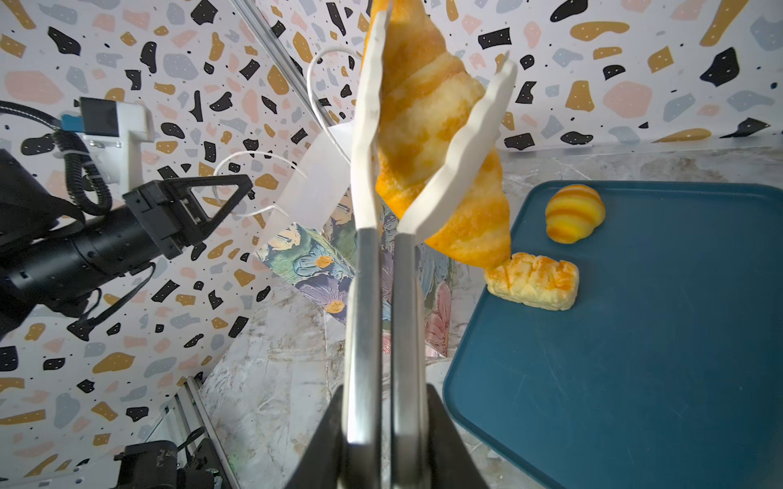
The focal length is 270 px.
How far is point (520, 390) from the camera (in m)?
0.318
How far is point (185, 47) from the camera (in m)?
0.604
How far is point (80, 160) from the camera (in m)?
0.252
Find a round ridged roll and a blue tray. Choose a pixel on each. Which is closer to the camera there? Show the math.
Round ridged roll: pixel (575, 208), depth ≈ 37.2 cm
Blue tray: pixel (629, 391), depth ≈ 27.1 cm
Comparison: 27.1 < 37.2
Closer to the camera: blue tray
